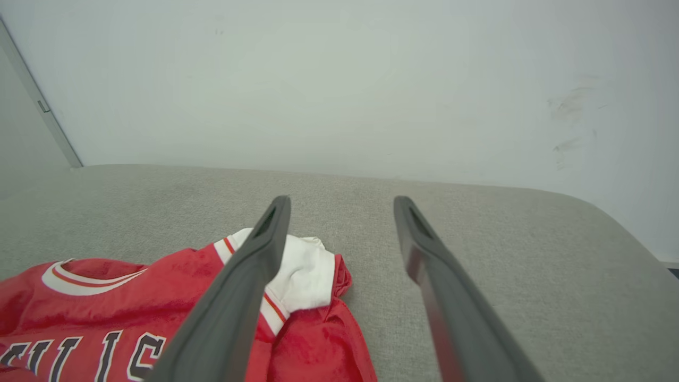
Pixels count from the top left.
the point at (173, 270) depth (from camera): 23.1 cm
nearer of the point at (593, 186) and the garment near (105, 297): the garment near (105, 297)
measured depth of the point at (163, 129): 70.5 cm
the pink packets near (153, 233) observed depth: no pink packets visible
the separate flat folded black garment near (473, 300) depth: can't see any separate flat folded black garment
